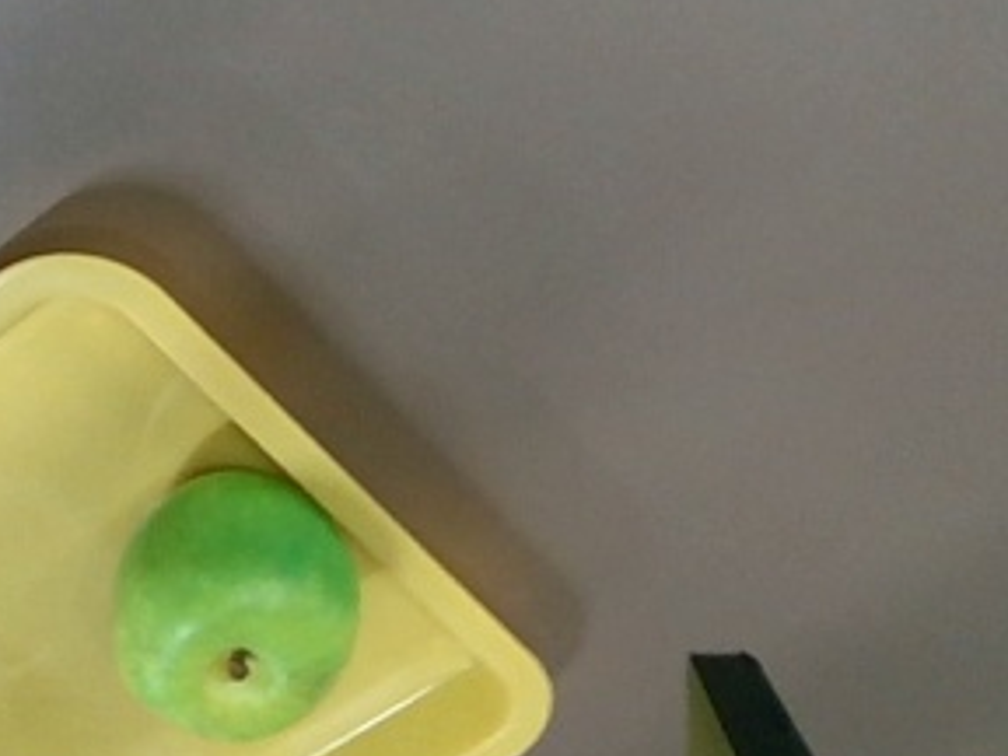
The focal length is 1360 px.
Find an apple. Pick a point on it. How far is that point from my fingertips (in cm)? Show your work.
Where the fingertips would meet: at (289, 684), depth ≈ 16.4 cm
Apple: at (236, 586), depth ≈ 41.2 cm
Forward = object depth - fingertip depth = 41.2 - 16.4 = 24.8 cm
Right of the fingertips ≈ -3.3 cm
Down from the fingertips ≈ 6.0 cm
Straight-line distance = √(forward² + right² + down²) = √(24.8² + (-3.3)² + 6.0²) = 25.7 cm
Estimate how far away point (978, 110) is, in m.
0.417
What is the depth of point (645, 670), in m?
0.519
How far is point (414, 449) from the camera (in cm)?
47.0
